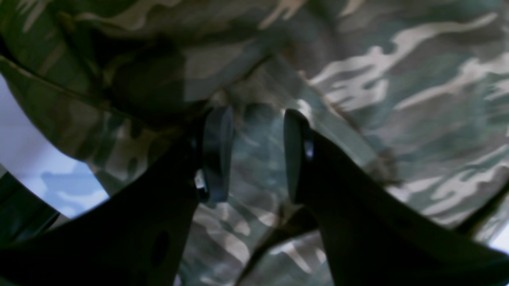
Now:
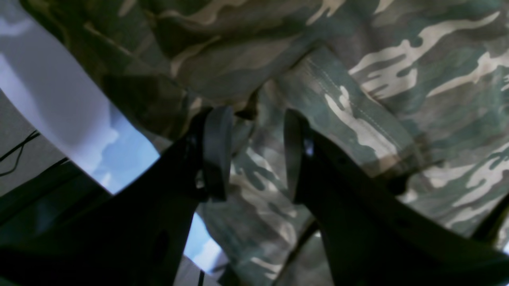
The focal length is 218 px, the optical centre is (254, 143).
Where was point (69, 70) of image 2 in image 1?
out of view
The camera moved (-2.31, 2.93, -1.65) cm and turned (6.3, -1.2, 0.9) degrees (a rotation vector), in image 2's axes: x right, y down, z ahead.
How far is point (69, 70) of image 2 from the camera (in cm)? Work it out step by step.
Same point in image 1: out of view, so can't triangulate
Depth by eye ≈ 13.6 cm
